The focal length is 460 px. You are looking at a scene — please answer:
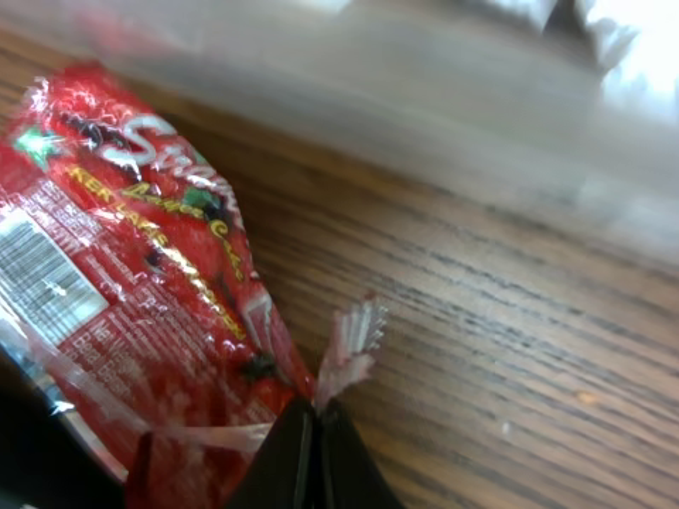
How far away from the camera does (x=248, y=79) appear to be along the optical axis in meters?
0.126

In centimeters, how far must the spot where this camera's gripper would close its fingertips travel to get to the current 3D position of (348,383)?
3.2

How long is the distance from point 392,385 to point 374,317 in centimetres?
1.9

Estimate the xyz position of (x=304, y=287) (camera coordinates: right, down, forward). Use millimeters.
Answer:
(-10, 9, 126)

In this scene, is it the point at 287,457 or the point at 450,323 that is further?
the point at 450,323

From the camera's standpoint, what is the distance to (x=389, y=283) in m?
0.125

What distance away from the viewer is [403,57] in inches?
4.84

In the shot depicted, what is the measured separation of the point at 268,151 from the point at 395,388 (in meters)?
0.073

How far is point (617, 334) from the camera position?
0.399 feet

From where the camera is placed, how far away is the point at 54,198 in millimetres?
106

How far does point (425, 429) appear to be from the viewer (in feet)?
0.411

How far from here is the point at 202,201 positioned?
0.110 metres

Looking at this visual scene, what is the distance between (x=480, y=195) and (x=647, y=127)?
41 millimetres

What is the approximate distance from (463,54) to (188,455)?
12.2 cm

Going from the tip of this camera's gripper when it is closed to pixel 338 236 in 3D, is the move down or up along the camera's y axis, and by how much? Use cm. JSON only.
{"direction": "up", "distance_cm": 3.9}

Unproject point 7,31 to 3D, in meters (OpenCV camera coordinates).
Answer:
(-0.099, -0.066, 0.131)

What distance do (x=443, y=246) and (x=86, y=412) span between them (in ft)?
0.327

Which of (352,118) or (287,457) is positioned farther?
(352,118)

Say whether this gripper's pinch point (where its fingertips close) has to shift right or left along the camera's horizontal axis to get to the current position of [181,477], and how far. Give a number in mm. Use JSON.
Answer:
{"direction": "left", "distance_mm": 32}

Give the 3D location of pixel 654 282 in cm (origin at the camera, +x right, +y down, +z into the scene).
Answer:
(8.0, 0.7, 12.1)

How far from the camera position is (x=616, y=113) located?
11.7cm

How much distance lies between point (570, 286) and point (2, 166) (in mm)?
145

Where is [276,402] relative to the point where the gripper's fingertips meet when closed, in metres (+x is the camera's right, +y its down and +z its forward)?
(-0.009, 0.002, 0.015)

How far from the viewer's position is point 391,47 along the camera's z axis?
12.3cm
